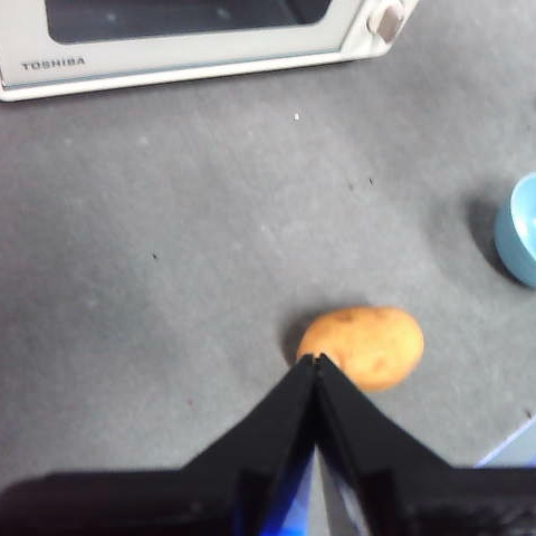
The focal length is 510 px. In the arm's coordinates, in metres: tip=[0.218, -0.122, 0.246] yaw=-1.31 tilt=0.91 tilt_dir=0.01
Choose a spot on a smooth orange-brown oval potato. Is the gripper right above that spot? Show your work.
Smooth orange-brown oval potato: at (374, 343)
Where the gripper would land: (199, 494)
Gap right in the image ≈ 0.105 m
Gap up in the image ≈ 0.095 m
Image right, in the arm's axes = (cos(yaw), sin(yaw)) = (cos(-1.31), sin(-1.31)) = (0.258, -0.966)
Image up, in the arm's axes = (-sin(yaw), cos(yaw)) = (0.966, 0.258)
Move = gap right × image right + gap up × image up = 0.105 × (0.258, -0.966) + 0.095 × (0.966, 0.258) = (0.119, -0.077) m
Target = tip + move = (0.218, -0.122) + (0.119, -0.077) = (0.337, -0.199) m
Distance to move = √(0.119² + (-0.077)²) = 0.142 m
Lined up (within 0.02 m)? 0.142 ≥ 0.02, so no
